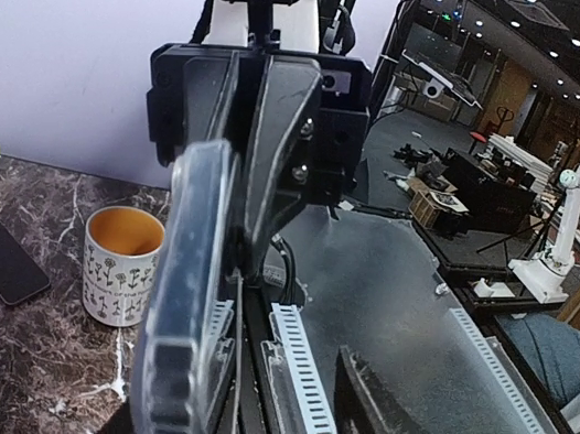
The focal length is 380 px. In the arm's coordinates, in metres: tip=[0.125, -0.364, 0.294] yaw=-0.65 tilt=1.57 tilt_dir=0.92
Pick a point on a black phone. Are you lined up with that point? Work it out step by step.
Black phone: pixel (17, 279)
Spot straight below the gripper: below the picture
Gap right in the picture ≈ -0.226 m
Gap up in the picture ≈ 0.238 m
Picture right, in the arm's axes = (cos(yaw), sin(yaw)) = (cos(-0.65), sin(-0.65)) = (0.796, -0.605)
Picture up, in the arm's axes = (-sin(yaw), cos(yaw)) = (0.605, 0.796)
Move = gap right × picture right + gap up × picture up = -0.226 × (0.796, -0.605) + 0.238 × (0.605, 0.796) = (-0.036, 0.326) m
Target = tip + move = (0.125, -0.364) + (-0.036, 0.326) = (0.089, -0.038) m
Distance to move = √((-0.036)² + 0.326²) = 0.328 m
Lined up (within 0.02 m)? 0.328 ≥ 0.02, so no
